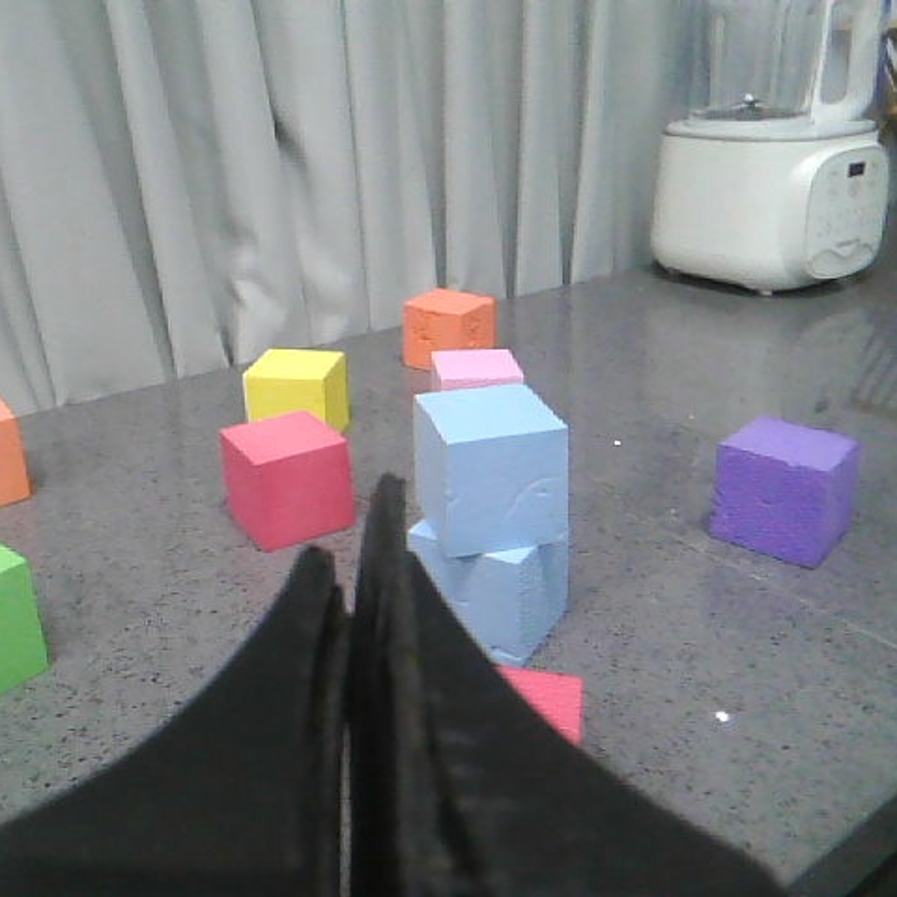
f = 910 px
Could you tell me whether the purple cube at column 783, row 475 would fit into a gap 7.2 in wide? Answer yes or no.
yes
